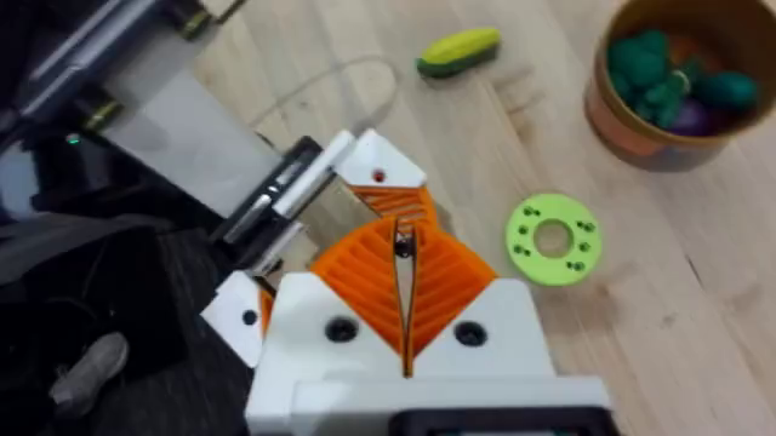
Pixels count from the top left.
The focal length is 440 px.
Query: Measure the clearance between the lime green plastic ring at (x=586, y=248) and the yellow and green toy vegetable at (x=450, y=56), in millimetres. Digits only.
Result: 146
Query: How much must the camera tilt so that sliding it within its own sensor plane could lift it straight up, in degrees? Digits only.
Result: 79
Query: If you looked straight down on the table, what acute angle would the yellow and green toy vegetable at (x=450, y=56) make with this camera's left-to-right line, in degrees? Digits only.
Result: 23
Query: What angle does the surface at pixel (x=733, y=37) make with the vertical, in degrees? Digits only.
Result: 14
